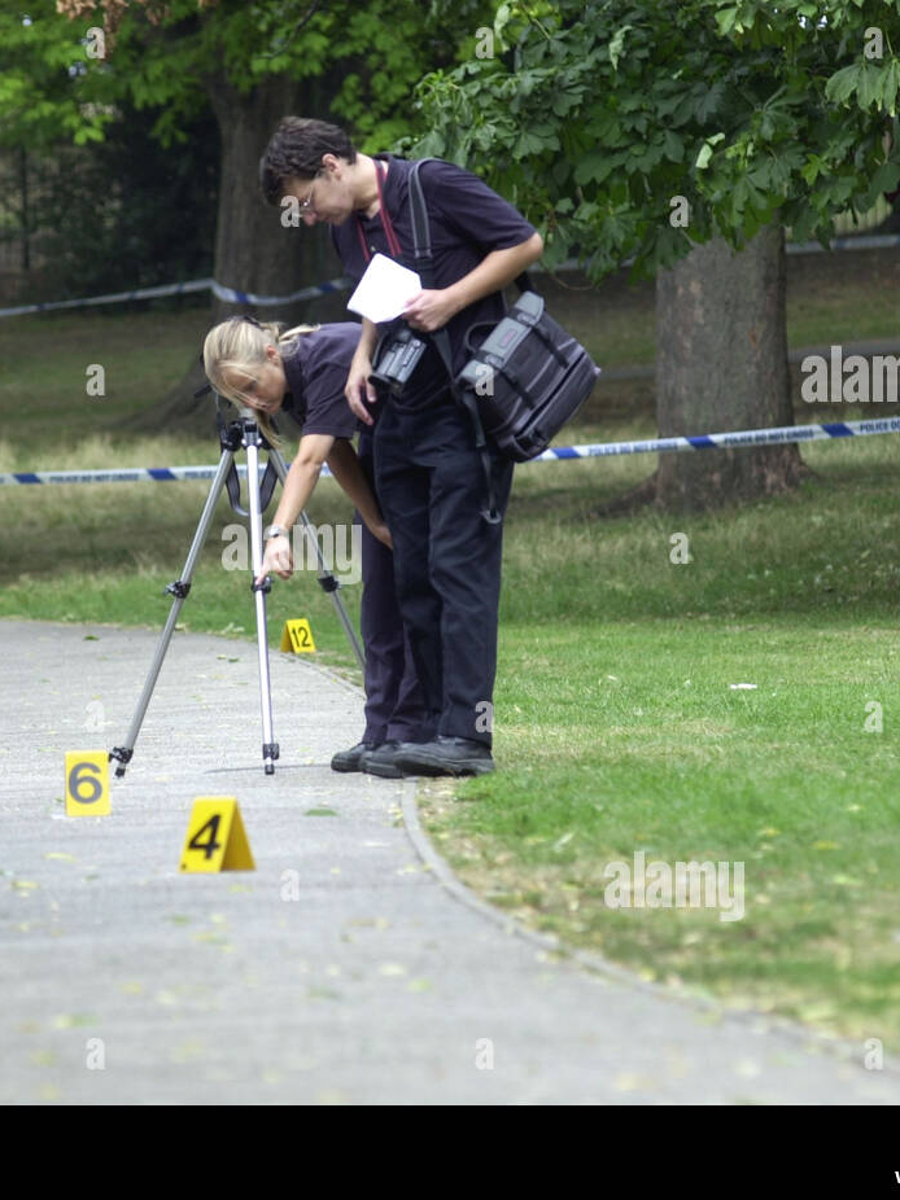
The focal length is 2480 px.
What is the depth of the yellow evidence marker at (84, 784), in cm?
794.1
